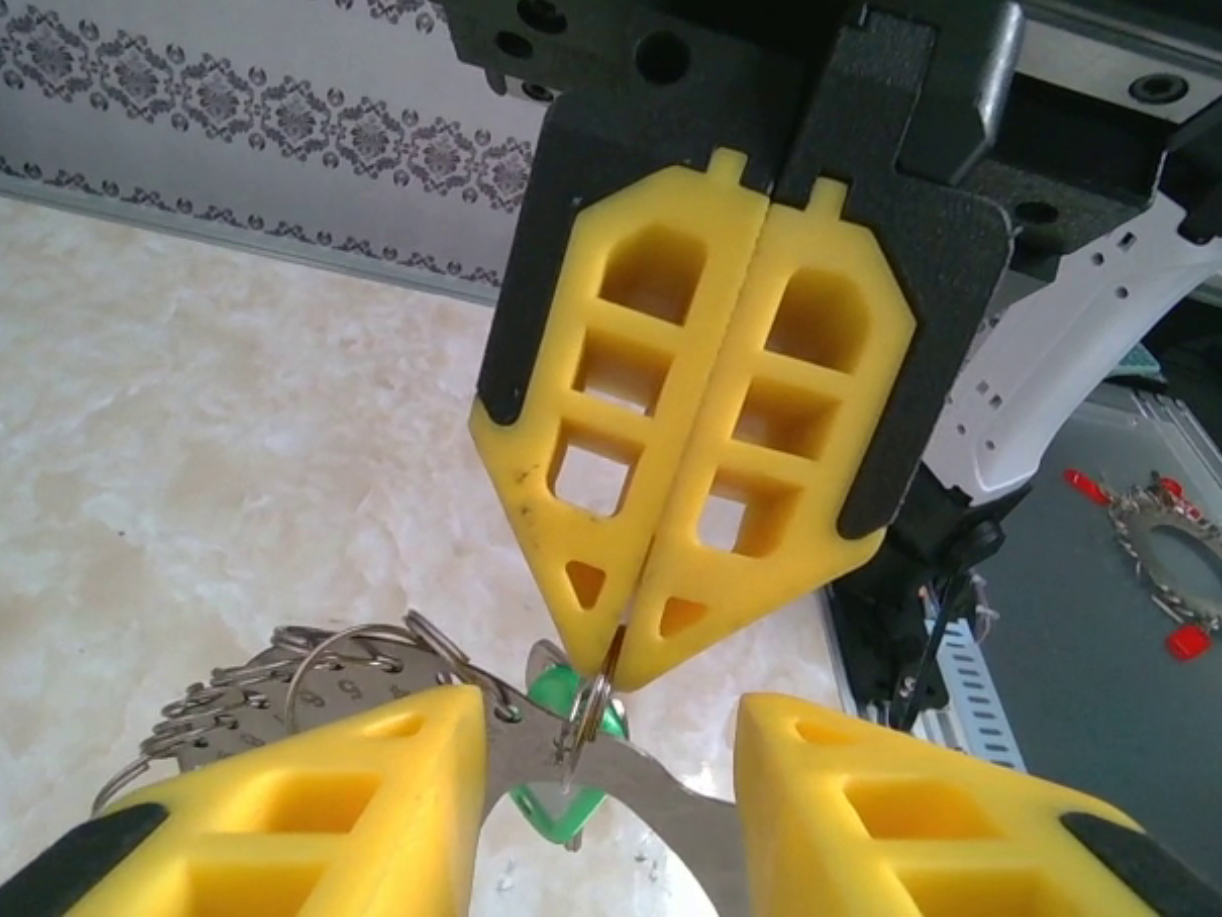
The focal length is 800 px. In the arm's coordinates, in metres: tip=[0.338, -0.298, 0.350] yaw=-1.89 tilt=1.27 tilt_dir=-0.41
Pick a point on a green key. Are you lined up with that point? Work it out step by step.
Green key: at (560, 814)
Spot straight below the gripper: (568, 796)
Gap right in the picture ≈ 0.004 m
Gap up in the picture ≈ 0.004 m
Picture right, in the arm's axes = (cos(yaw), sin(yaw)) = (cos(-1.89), sin(-1.89)) = (-0.314, -0.949)
Picture up, in the arm's axes = (-sin(yaw), cos(yaw)) = (0.949, -0.314)
Move = gap right · picture right + gap up · picture up = 0.004 · (-0.314, -0.949) + 0.004 · (0.949, -0.314) = (0.003, -0.005) m
Goal = tip + move = (0.338, -0.298) + (0.003, -0.005) = (0.341, -0.303) m
Length of the move = √(0.003² + (-0.005)²) = 0.006 m
Lined up (within 0.02 m)? 0.006 < 0.02, so yes
